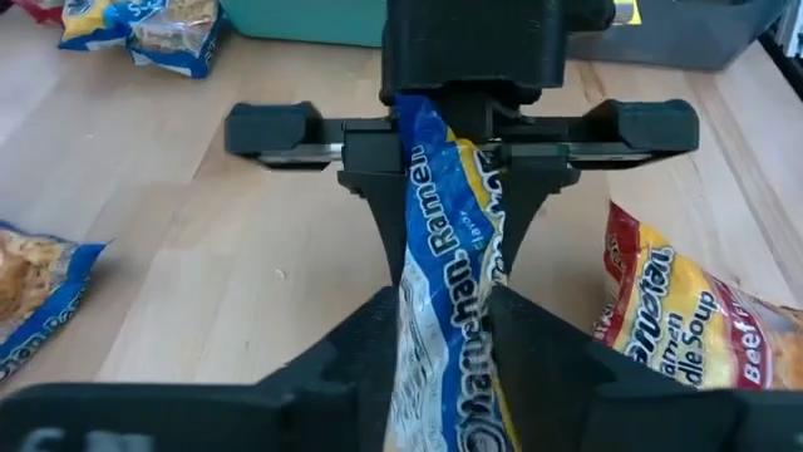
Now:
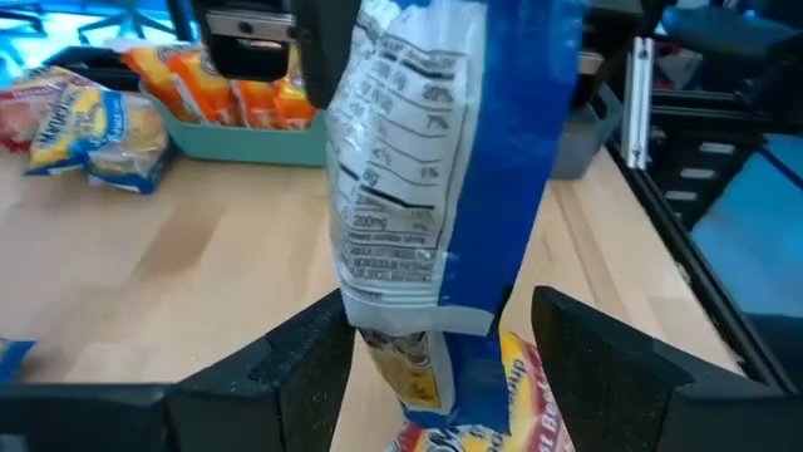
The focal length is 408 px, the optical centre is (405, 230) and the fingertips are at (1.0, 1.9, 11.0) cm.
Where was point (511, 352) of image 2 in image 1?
[695, 283]
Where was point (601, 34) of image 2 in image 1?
out of view
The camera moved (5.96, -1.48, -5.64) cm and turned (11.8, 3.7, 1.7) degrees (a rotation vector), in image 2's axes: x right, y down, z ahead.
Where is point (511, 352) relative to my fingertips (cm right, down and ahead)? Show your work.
In image 1: (695, 283)
Lens distortion: small
Corrected for the turn = (695, 283) rotated by (-11.8, -3.7, -1.7) degrees = (672, 359)
Shift in x = 672 - 511 = 161 px
Pixels from centre = 672 - 405 = 267 px
Depth = (focal length * move right - pixels from centre * move ahead) / shift = (408 * 5.96 - 267 * (-5.64)) / 161 = (2431.68 - (-1505.88)) / 161 = 3937.56 / 161 = 24.5 cm
Right of the camera = (x - centre x) * depth / focal length = (511 - 405) * 24.5 / 408 = 6.4 cm
Down from the camera = (y - centre y) * depth / focal length = (352 - 230) * 24.5 / 408 = 7.3 cm
From the fingertips = (right, down, depth) - fingertips = (6.4, 7.3, 24.5) - (1.0, 1.9, 11.0) = (5.4, 5.4, 13.5) cm
If I closed now, would that point be between the fingertips? no
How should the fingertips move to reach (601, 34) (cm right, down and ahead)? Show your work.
In image 1: out of view, so can't triangulate
Estimated depth ≈ 17.8 cm
Right of the camera ≈ 8.7 cm
Down from the camera ≈ -8.6 cm
From the fingertips = (right, down, depth) - fingertips = (8.7, -8.6, 17.8) - (1.0, 1.9, 11.0) = (7.7, -10.5, 6.8) cm
If I closed now, would that point be between the fingertips? no
